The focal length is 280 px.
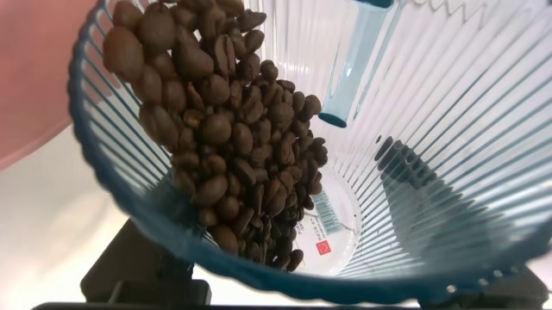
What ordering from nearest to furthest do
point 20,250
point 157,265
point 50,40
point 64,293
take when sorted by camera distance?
point 157,265 < point 50,40 < point 20,250 < point 64,293

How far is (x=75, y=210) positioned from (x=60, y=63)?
139mm

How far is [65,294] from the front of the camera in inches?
8.19

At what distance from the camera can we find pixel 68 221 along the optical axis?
0.191 m

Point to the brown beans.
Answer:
(216,130)

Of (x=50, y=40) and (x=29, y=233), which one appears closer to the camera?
(x=50, y=40)

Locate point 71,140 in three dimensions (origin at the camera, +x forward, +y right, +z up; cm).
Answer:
(17.5, -12.8, 1.1)

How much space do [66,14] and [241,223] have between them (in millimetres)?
96

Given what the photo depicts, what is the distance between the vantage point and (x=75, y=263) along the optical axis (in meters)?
0.209

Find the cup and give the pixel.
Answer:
(432, 130)

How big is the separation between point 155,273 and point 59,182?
147mm

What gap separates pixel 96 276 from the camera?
6.6 cm

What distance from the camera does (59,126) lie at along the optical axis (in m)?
0.086

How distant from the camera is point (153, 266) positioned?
0.074m

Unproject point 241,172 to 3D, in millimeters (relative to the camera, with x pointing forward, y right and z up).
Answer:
(96, -11, -5)

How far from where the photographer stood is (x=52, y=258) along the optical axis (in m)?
0.188

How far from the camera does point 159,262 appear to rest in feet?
0.250
